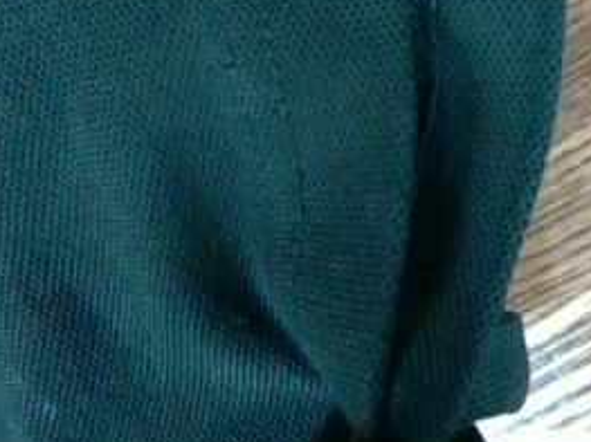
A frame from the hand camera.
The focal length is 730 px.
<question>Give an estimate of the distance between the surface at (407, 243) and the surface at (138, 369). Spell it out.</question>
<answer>Five centimetres</answer>
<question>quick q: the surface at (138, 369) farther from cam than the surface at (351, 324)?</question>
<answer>Yes</answer>
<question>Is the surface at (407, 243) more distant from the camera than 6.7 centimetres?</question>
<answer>Yes</answer>
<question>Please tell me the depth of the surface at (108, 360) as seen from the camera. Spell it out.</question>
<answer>Eleven centimetres</answer>
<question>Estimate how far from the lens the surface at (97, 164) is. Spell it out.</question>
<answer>Ten centimetres</answer>
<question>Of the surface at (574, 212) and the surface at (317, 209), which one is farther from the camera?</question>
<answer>The surface at (574, 212)</answer>
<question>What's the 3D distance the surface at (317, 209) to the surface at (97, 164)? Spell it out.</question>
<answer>Three centimetres</answer>
